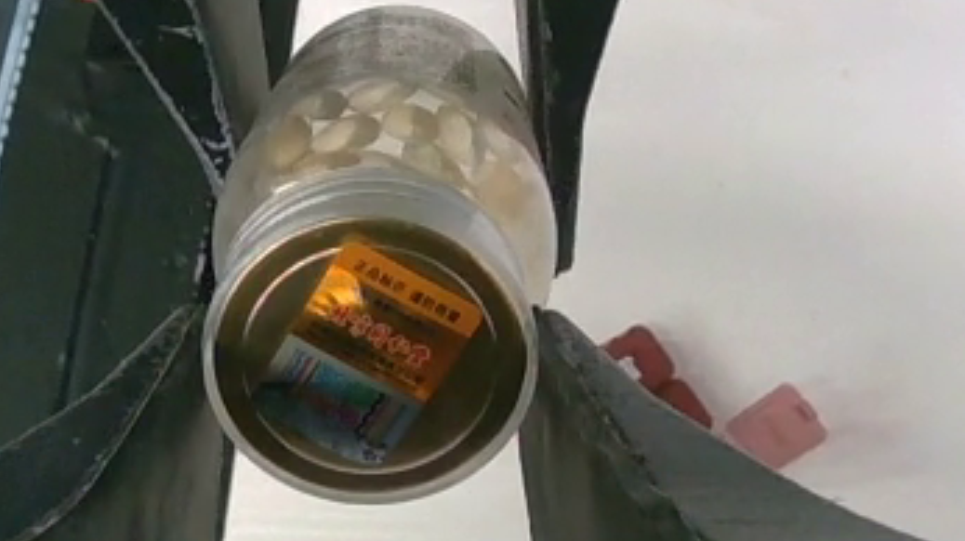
What's the spacing between the jaw tips and the pills at (383, 132), in centimeters? A rough figure will do. -> I'd put it at 3 centimetres.
